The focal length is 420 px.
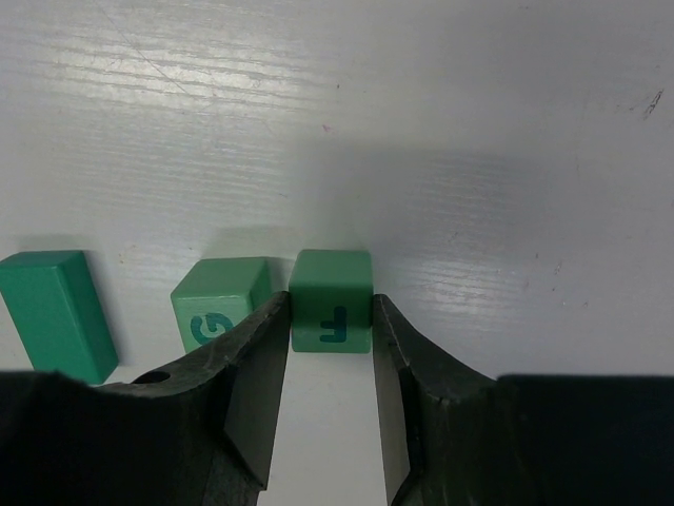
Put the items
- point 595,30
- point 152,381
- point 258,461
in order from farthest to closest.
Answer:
point 595,30
point 258,461
point 152,381

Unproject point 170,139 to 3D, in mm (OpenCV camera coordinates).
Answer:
(-66, -41, 153)

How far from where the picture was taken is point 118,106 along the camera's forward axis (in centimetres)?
14.9

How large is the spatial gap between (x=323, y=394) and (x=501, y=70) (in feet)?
0.518

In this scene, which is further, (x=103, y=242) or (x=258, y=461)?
(x=103, y=242)

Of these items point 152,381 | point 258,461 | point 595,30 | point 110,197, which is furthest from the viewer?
point 110,197

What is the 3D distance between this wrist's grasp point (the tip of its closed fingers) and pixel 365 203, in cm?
4.1

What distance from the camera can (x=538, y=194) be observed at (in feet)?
0.521

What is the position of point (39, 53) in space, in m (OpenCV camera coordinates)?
(-0.107, -0.068, 0.142)

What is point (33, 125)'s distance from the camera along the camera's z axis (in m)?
0.152

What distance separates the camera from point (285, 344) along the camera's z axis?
13.9cm

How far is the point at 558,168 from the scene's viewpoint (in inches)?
6.09

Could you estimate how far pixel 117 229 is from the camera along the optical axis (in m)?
0.168

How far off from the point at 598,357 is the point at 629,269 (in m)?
0.045

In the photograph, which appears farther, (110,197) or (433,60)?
(110,197)

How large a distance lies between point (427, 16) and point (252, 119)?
0.069 m

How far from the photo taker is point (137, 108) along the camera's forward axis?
149 millimetres

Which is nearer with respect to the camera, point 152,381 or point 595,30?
point 152,381

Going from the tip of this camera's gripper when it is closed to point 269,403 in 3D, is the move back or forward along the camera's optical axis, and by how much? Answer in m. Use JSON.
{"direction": "back", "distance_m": 0.038}

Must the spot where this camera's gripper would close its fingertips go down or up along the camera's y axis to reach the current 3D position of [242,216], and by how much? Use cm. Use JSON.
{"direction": "up", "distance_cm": 3.2}

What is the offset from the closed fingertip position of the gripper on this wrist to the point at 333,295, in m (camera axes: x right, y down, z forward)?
(0.001, -0.003, -0.001)

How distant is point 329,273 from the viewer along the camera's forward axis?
15.3 cm

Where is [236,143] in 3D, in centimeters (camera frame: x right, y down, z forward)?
(-4.1, -3.9, 15.4)

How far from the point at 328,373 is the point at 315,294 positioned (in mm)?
63

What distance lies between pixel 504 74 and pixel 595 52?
1.21 inches

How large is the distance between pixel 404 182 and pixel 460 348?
8.1 cm

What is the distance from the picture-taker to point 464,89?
145 mm
